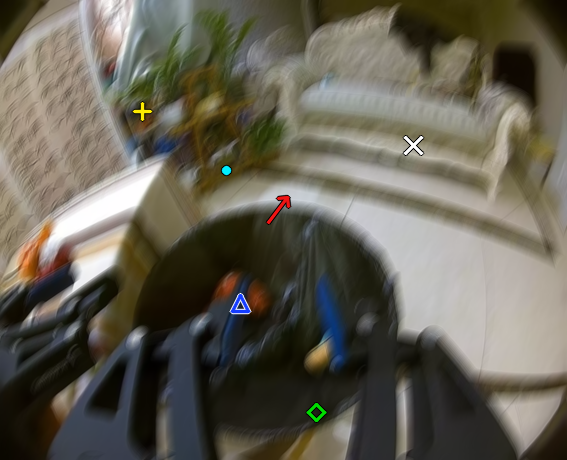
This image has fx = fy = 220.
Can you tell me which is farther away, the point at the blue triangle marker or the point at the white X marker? the point at the white X marker
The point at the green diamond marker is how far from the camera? 0.132m
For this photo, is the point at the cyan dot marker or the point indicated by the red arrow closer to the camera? the point indicated by the red arrow
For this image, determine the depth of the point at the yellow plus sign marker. 1.143m
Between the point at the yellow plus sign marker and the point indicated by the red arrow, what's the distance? 1.213m
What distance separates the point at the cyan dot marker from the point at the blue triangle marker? 1.434m
